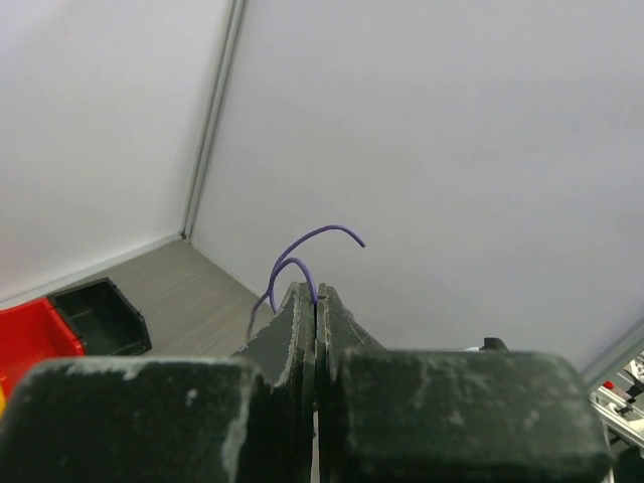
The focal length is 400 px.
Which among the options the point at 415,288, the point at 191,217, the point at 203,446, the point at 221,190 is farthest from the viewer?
the point at 191,217

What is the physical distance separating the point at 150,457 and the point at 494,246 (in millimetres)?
821

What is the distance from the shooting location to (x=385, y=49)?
2.494 ft

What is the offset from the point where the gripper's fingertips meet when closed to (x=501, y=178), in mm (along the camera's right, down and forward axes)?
(335, -139, 580)

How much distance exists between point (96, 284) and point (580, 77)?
0.97 metres

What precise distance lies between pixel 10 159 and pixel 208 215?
516 millimetres

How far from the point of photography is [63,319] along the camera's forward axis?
2.379 ft

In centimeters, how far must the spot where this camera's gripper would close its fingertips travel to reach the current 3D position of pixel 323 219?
80.2

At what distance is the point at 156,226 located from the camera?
1091 mm

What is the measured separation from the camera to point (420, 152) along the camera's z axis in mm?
788

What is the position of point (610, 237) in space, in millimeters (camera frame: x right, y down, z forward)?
(494, -10, 672)

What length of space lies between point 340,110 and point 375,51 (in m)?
0.13

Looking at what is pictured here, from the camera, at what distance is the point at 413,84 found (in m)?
0.76

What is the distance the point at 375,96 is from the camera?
798 millimetres

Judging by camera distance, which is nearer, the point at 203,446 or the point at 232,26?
the point at 203,446

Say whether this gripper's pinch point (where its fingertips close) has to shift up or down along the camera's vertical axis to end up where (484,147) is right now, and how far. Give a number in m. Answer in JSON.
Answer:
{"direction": "up", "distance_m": 0.196}

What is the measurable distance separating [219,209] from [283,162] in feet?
0.87

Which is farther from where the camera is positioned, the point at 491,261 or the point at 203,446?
the point at 491,261

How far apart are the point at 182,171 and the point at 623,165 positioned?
961mm

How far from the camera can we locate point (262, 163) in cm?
98.7

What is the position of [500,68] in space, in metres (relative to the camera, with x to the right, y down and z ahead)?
(0.307, -0.302, 0.676)

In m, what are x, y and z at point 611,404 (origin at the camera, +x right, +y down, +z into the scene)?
(0.734, 0.408, 0.994)

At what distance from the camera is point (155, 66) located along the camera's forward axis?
0.80 meters

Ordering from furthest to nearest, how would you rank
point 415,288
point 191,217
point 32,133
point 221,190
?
point 191,217, point 221,190, point 415,288, point 32,133

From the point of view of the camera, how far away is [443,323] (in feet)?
2.88

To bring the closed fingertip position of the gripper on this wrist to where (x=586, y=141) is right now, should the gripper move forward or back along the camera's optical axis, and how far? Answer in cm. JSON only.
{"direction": "forward", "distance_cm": 49.8}

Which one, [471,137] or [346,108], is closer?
[471,137]
